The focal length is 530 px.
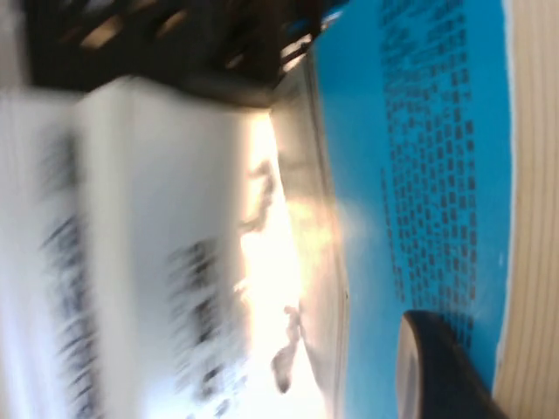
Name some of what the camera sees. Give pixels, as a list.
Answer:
- blue cover (419,131)

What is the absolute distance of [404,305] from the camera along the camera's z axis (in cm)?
17.4

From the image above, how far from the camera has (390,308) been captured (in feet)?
0.61

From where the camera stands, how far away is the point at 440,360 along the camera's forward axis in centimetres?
8.8

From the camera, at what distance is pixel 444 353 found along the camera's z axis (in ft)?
0.29

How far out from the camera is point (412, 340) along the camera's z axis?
97mm

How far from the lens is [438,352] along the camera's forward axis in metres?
0.09

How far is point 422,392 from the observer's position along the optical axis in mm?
78
